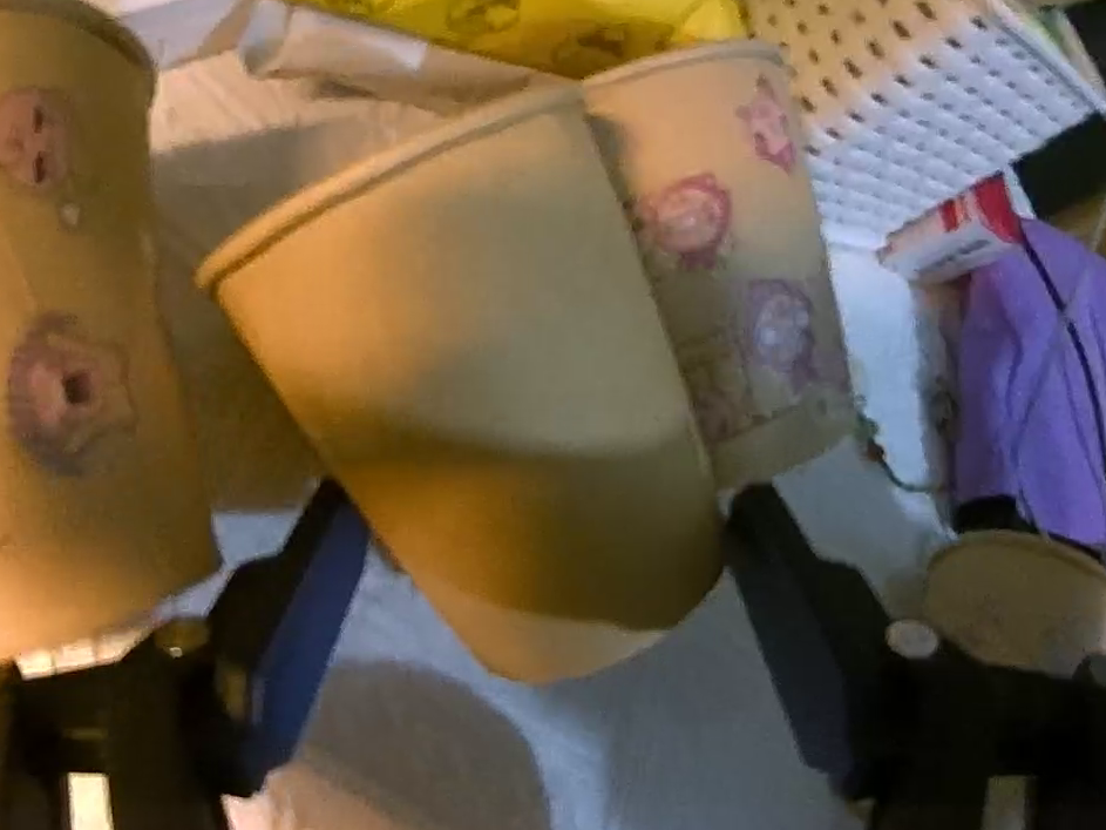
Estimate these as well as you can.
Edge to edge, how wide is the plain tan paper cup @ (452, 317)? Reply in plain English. 51 mm, roughly.
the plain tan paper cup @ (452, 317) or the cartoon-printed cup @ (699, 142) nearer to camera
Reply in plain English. That's the plain tan paper cup.
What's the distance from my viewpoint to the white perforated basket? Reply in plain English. The depth is 173 mm.
